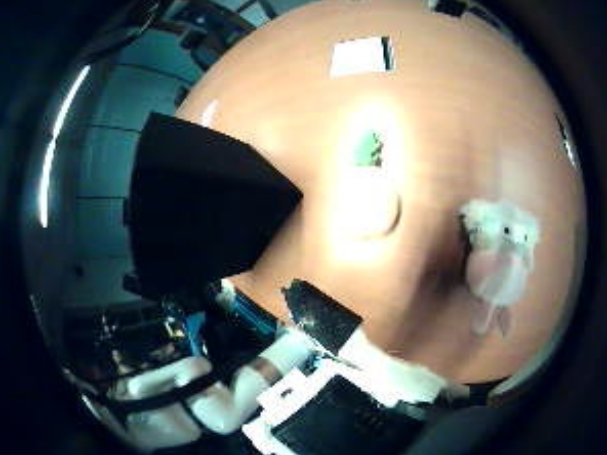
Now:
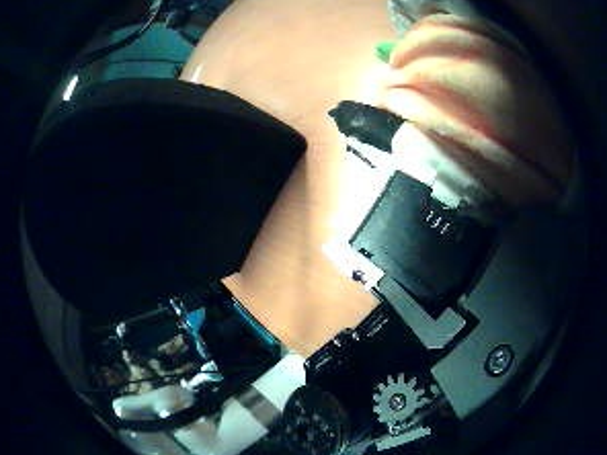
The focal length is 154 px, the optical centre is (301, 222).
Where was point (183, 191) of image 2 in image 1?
[249, 213]
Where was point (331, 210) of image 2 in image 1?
[312, 226]
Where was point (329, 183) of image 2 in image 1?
[311, 213]
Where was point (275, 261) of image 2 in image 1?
[279, 256]
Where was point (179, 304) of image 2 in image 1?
[177, 310]
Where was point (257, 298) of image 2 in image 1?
[262, 287]
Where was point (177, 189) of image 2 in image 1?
[247, 212]
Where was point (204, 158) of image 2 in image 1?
[261, 201]
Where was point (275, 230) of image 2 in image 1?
[281, 238]
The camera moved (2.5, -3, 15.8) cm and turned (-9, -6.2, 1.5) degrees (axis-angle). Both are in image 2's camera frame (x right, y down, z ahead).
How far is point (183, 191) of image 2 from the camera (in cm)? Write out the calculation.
Same point in image 1: (249, 213)
Lens distortion: too large to triangulate
Depth ≈ 9.5 cm
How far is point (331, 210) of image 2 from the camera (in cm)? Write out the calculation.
Same point in image 1: (312, 226)
Lens distortion: small
Corrected for the turn = (312, 226) rotated by (9, 6.2, -1.5) degrees = (329, 201)
Shift in y = 201 − 210 = -9 px, too small to triangulate
Depth ≈ 14.7 cm
